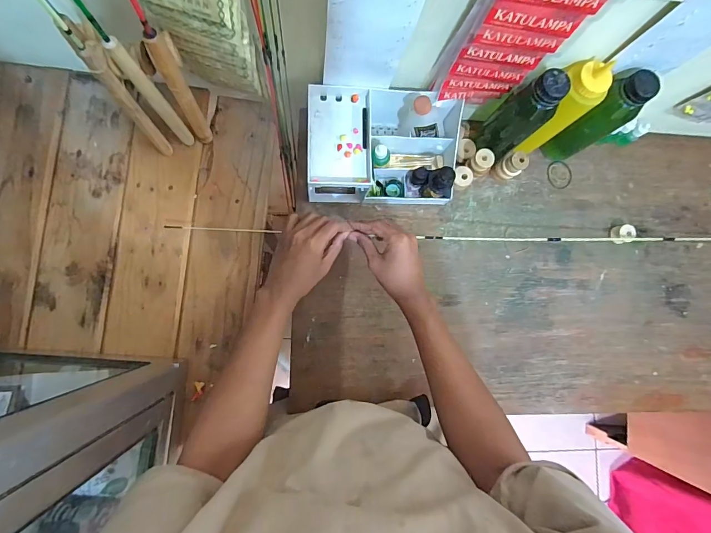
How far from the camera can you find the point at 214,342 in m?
0.50

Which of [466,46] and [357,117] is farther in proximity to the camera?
[357,117]

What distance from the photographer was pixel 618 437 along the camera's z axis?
1280 mm

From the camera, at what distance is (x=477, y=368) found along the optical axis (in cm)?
63.1

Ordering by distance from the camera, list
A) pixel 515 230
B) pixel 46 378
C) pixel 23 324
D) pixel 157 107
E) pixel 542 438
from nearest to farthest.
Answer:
pixel 46 378 < pixel 157 107 < pixel 23 324 < pixel 515 230 < pixel 542 438

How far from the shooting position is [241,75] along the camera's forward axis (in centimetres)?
45.4

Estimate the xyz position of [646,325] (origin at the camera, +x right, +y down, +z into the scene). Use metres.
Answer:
(0.513, 0.105, 0.675)

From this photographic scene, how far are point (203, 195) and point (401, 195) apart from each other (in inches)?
11.95

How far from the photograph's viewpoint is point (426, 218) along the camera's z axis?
637 millimetres

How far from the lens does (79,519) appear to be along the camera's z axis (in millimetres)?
407

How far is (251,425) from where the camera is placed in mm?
402

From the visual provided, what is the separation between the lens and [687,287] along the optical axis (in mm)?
689

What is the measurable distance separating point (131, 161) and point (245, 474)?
0.43 meters

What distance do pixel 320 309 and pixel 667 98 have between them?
63.3cm

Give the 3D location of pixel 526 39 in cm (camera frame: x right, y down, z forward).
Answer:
(19.0, -25.2, 42.4)

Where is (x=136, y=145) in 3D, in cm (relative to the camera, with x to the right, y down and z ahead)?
(-29.5, -16.3, 51.5)

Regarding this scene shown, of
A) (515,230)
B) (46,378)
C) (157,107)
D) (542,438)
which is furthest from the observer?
(542,438)

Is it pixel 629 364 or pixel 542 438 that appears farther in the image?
pixel 542 438

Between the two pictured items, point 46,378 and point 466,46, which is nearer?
point 46,378

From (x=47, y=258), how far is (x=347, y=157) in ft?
1.36

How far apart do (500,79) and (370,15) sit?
21.5 cm

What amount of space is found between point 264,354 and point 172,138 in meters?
0.31

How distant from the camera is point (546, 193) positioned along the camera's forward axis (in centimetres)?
66.9
